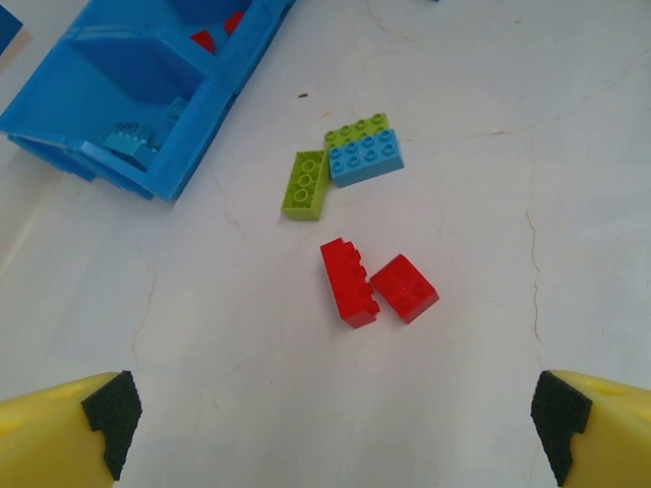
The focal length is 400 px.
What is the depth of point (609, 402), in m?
0.072
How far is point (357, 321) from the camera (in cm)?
29.8
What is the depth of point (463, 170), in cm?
33.2
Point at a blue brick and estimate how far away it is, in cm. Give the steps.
Pixel: (367, 158)
Edges: (331, 170), (398, 147)
Span in the image = sqrt((398 - 331)^2 + (170 - 147)^2) = 71 px
True span ≈ 6.2 cm
Depth = focal length * true span / span in the image = 400 * 6.2 / 71 = 34.9 cm
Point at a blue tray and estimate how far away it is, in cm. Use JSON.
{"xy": [127, 66], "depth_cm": 49.2}
